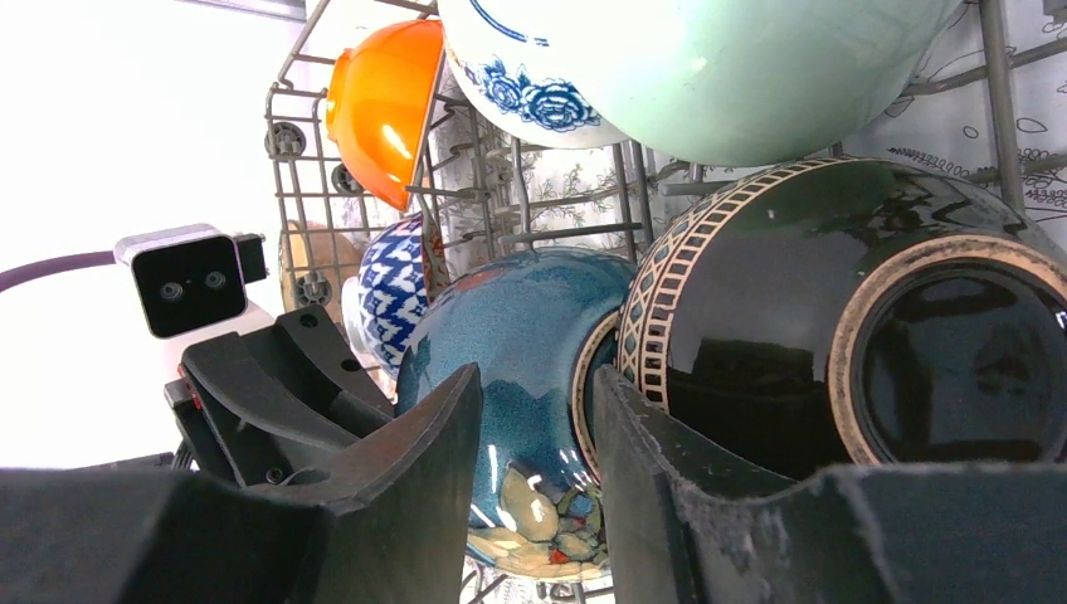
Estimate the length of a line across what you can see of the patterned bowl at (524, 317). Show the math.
Actual span ≈ 9.8 cm
Edges: (493, 564), (523, 252)
Span in pixels = √((523 - 493)² + (564 - 252)²) = 313 px
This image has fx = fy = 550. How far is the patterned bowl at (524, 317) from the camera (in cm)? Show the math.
Depth = focal length × actual span / span in pixels = 550 × 9.8 / 313 = 17.2 cm
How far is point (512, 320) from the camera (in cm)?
16.4
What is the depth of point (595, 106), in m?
0.15
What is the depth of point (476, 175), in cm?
34.6
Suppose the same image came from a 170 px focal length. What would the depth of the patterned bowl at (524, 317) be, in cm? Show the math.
Depth = focal length × actual span / span in pixels = 170 × 9.8 / 313 = 5.3 cm
